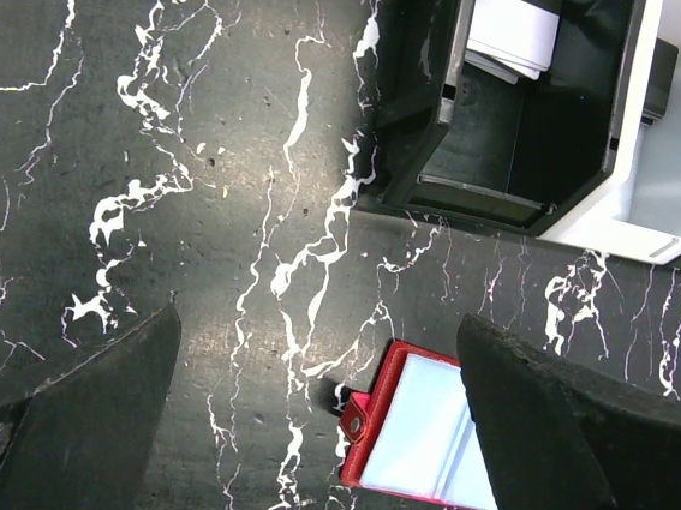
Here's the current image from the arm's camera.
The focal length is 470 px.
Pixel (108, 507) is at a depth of 100 mm.
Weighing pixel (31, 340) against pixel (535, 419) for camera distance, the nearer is pixel (535, 419).
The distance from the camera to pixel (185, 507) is 285 mm.
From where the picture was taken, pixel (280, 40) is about 282 mm away.
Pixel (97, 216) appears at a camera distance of 256 mm.
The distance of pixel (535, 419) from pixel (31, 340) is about 259 mm.
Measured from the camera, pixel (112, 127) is 255 mm away.
